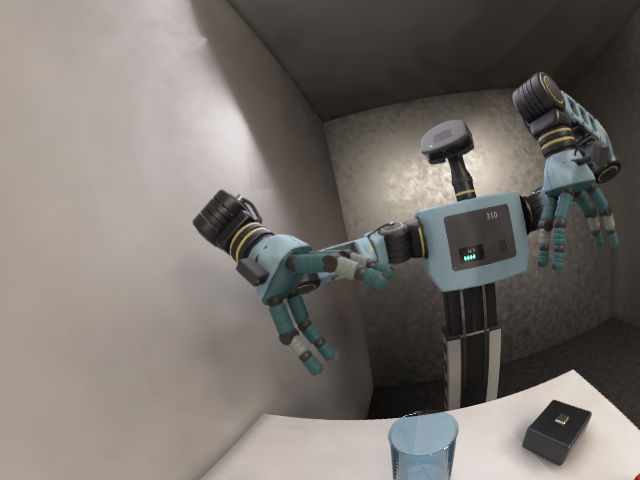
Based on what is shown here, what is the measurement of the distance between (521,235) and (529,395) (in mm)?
411

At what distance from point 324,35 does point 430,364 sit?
2.432 m

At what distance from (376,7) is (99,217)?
137.8cm

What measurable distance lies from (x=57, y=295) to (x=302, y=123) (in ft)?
4.689

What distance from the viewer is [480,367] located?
2.179ft

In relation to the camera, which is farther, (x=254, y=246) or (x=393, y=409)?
(x=393, y=409)

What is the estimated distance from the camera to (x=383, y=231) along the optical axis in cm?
62.0

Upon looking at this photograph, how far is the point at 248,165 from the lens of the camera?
2.251 feet

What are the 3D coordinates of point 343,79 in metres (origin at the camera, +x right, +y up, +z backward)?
(0.160, 1.094, -1.402)

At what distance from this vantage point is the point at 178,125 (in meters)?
0.420

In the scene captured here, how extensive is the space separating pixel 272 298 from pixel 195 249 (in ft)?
0.851

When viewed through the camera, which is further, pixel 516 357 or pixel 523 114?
pixel 516 357

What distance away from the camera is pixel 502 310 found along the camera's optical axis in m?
1.528

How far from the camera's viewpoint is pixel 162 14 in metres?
0.328

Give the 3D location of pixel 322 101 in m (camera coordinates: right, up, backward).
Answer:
(0.019, 1.054, -1.643)

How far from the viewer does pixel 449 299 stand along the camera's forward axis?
0.715m

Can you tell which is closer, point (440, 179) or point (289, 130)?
point (289, 130)

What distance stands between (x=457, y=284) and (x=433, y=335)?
144.4 centimetres

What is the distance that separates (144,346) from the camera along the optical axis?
10.81 inches

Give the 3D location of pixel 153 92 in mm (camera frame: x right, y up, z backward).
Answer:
(-338, 300, -347)

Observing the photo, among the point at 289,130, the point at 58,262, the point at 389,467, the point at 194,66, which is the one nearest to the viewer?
the point at 58,262

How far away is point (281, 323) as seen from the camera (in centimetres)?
26.0

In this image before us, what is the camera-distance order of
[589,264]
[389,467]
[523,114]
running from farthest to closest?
[589,264], [389,467], [523,114]
